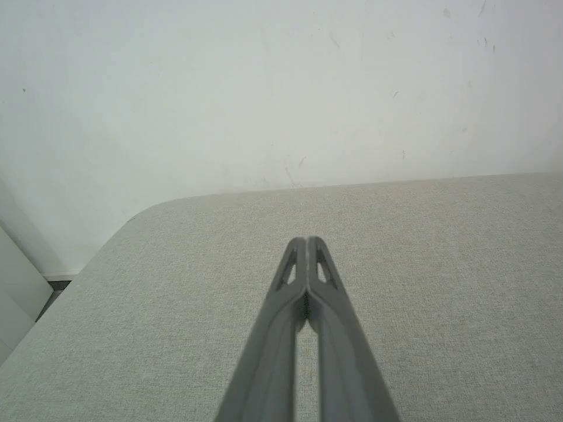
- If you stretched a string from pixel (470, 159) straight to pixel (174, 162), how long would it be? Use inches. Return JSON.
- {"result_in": 25.2}
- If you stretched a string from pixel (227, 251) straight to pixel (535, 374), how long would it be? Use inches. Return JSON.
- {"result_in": 12.9}
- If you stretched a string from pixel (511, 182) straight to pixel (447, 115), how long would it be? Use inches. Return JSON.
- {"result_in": 7.9}
